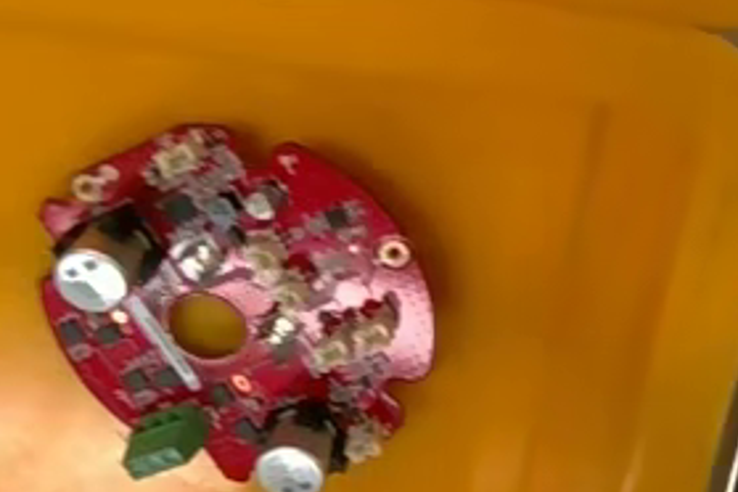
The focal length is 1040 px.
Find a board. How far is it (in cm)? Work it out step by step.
Location: (223, 308)
Opposite edges: (155, 136), (326, 479)
Size in pixels = sqrt((326 - 155)^2 + (479 - 136)^2) = 383 px
Real size: about 8.6 cm
Distance from the camera = focal length * real size / size in pixels = 1040 * 8.6 / 383 = 23.4 cm
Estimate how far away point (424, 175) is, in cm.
23.8
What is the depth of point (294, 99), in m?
0.230
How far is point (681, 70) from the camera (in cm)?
16.6
